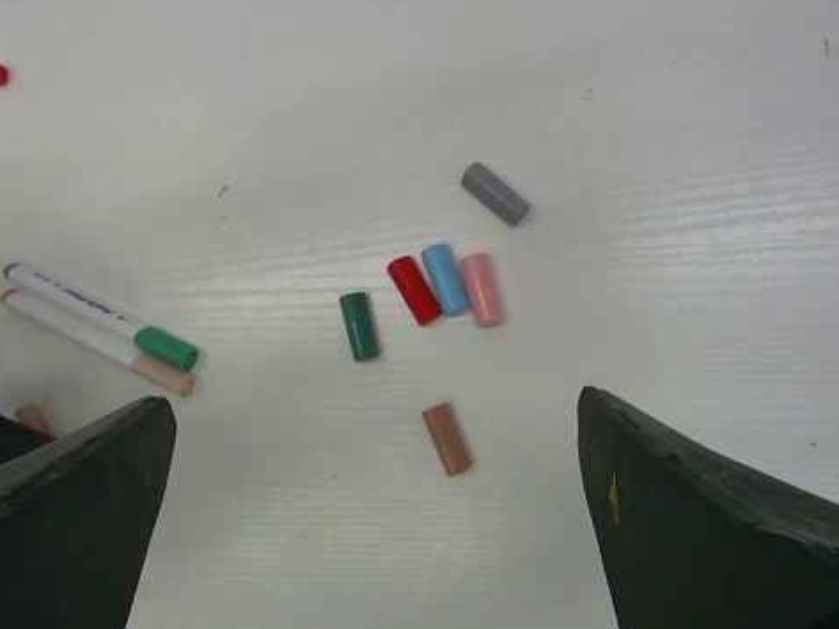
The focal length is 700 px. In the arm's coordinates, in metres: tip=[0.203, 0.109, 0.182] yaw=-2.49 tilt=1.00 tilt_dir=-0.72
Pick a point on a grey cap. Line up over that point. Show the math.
Grey cap: at (495, 192)
Where the gripper would land: (499, 398)
Gap right in the picture ≈ 0.003 m
Gap up in the picture ≈ 0.088 m
Picture right, in the arm's axes = (cos(yaw), sin(yaw)) = (cos(-2.49), sin(-2.49)) = (-0.795, -0.606)
Picture up, in the arm's axes = (-sin(yaw), cos(yaw)) = (0.606, -0.795)
Move = gap right × picture right + gap up × picture up = 0.003 × (-0.795, -0.606) + 0.088 × (0.606, -0.795) = (0.051, -0.072) m
New position = tip + move = (0.203, 0.109) + (0.051, -0.072) = (0.254, 0.037) m
Distance to move = √(0.051² + (-0.072)²) = 0.088 m
Lined up before moving (within 0.02 m)? 0.088 ≥ 0.02, so no
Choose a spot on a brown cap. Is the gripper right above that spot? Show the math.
Brown cap: at (446, 438)
Where the gripper would land: (499, 398)
Gap right in the picture ≈ -0.023 m
Gap up in the picture ≈ -0.017 m
Picture right, in the arm's axes = (cos(yaw), sin(yaw)) = (cos(-2.49), sin(-2.49)) = (-0.795, -0.606)
Picture up, in the arm's axes = (-sin(yaw), cos(yaw)) = (0.606, -0.795)
Move = gap right × picture right + gap up × picture up = -0.023 × (-0.795, -0.606) + (-0.017) × (0.606, -0.795) = (0.008, 0.027) m
New position = tip + move = (0.203, 0.109) + (0.008, 0.027) = (0.211, 0.136) m
Distance to move = √(0.008² + 0.027²) = 0.028 m
Lined up (within 0.02 m)? 0.028 ≥ 0.02, so no
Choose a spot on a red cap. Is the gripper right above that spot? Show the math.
Red cap: at (412, 289)
Where the gripper would land: (499, 398)
Gap right in the picture ≈ -0.035 m
Gap up in the picture ≈ 0.048 m
Picture right, in the arm's axes = (cos(yaw), sin(yaw)) = (cos(-2.49), sin(-2.49)) = (-0.795, -0.606)
Picture up, in the arm's axes = (-sin(yaw), cos(yaw)) = (0.606, -0.795)
Move = gap right × picture right + gap up × picture up = -0.035 × (-0.795, -0.606) + 0.048 × (0.606, -0.795) = (0.057, -0.017) m
New position = tip + move = (0.203, 0.109) + (0.057, -0.017) = (0.260, 0.092) m
Distance to move = √(0.057² + (-0.017)²) = 0.059 m
Lined up (within 0.02 m)? 0.059 ≥ 0.02, so no
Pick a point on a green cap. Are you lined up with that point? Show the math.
Green cap: at (360, 328)
Where the gripper would land: (499, 398)
Gap right in the picture ≈ -0.060 m
Gap up in the picture ≈ 0.032 m
Picture right, in the arm's axes = (cos(yaw), sin(yaw)) = (cos(-2.49), sin(-2.49)) = (-0.795, -0.606)
Picture up, in the arm's axes = (-sin(yaw), cos(yaw)) = (0.606, -0.795)
Move = gap right × picture right + gap up × picture up = -0.060 × (-0.795, -0.606) + 0.032 × (0.606, -0.795) = (0.067, 0.011) m
New position = tip + move = (0.203, 0.109) + (0.067, 0.011) = (0.270, 0.120) m
Distance to move = √(0.067² + 0.011²) = 0.068 m
Lined up (within 0.02 m)? 0.068 ≥ 0.02, so no
